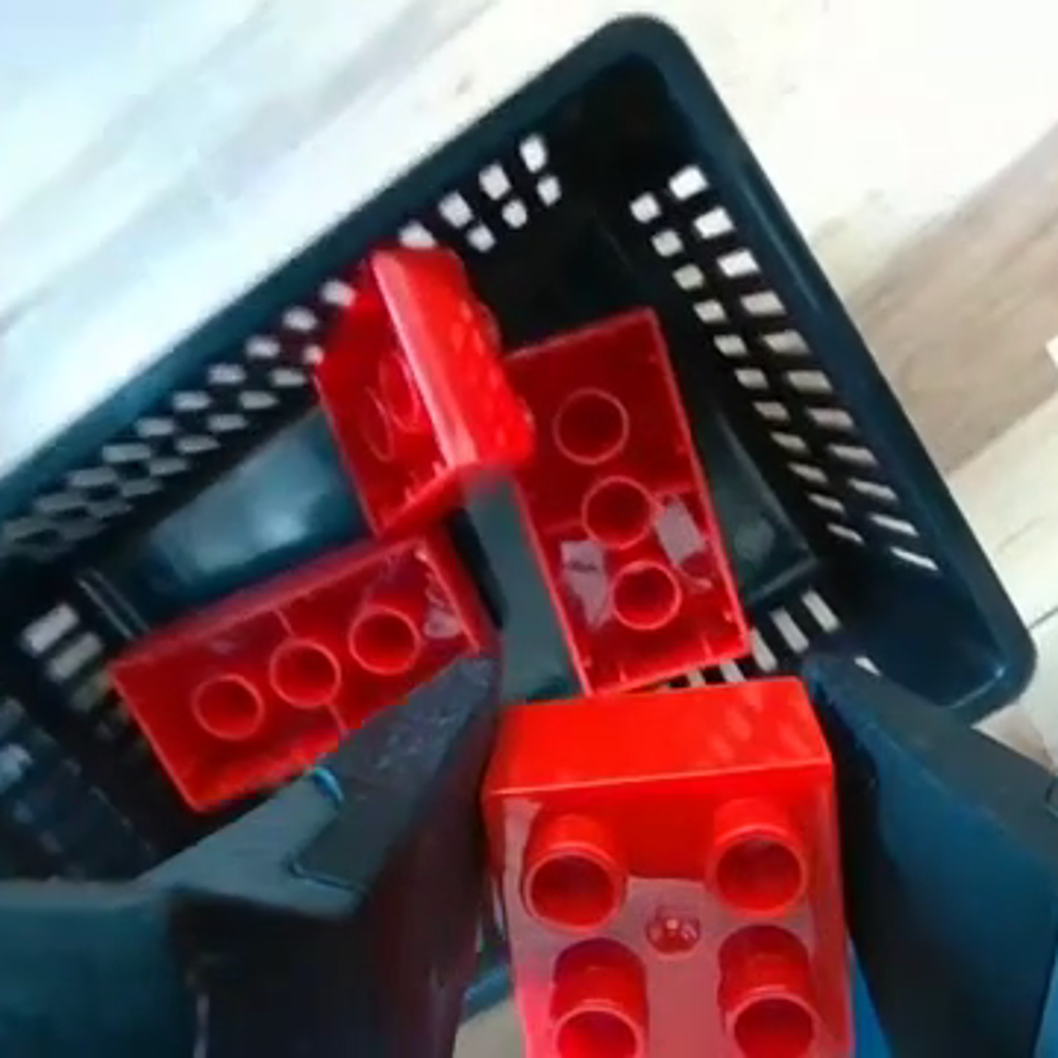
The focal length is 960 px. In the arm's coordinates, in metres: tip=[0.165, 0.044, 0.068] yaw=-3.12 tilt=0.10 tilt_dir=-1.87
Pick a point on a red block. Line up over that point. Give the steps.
Red block: pixel (668, 880)
Where the gripper would land: (667, 703)
Gap right in the picture ≈ -0.003 m
Gap up in the picture ≈ -0.005 m
Picture right, in the arm's axes = (cos(yaw), sin(yaw)) = (cos(-3.12), sin(-3.12)) = (-1.000, -0.022)
Picture up, in the arm's axes = (-sin(yaw), cos(yaw)) = (0.022, -1.000)
Move = gap right × picture right + gap up × picture up = -0.003 × (-1.000, -0.022) + (-0.005) × (0.022, -1.000) = (0.003, 0.005) m
New position = tip + move = (0.165, 0.044) + (0.003, 0.005) = (0.168, 0.049) m
Distance to move = √(0.003² + 0.005²) = 0.006 m
Lined up before moving (within 0.02 m)? 0.006 < 0.02, so yes
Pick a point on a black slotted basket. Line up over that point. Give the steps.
Black slotted basket: pixel (812, 295)
Where the gripper would land: (667, 703)
Gap right in the picture ≈ 0.022 m
Gap up in the picture ≈ 0.046 m
Picture right, in the arm's axes = (cos(yaw), sin(yaw)) = (cos(-3.12), sin(-3.12)) = (-1.000, -0.022)
Picture up, in the arm's axes = (-sin(yaw), cos(yaw)) = (0.022, -1.000)
Move = gap right × picture right + gap up × picture up = 0.022 × (-1.000, -0.022) + 0.046 × (0.022, -1.000) = (-0.021, -0.046) m
New position = tip + move = (0.165, 0.044) + (-0.021, -0.046) = (0.144, -0.002) m
Distance to move = √((-0.021)² + (-0.046)²) = 0.051 m
Lined up before moving (within 0.02 m)? 0.051 ≥ 0.02, so no
